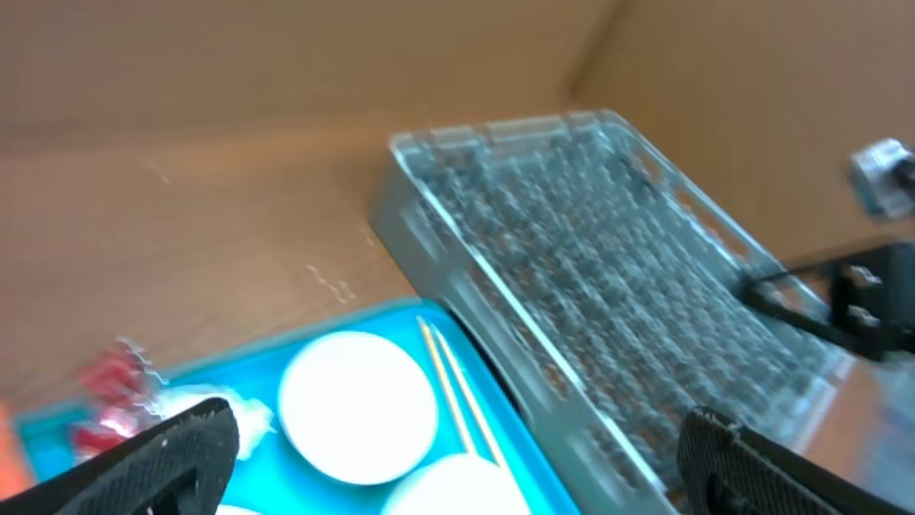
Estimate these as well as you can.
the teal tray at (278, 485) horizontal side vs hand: Left.
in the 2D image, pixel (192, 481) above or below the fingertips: Below.
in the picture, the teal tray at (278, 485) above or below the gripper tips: Below.
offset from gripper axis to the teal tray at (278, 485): Left: 5in; down: 10in.
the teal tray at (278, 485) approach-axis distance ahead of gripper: 7in.
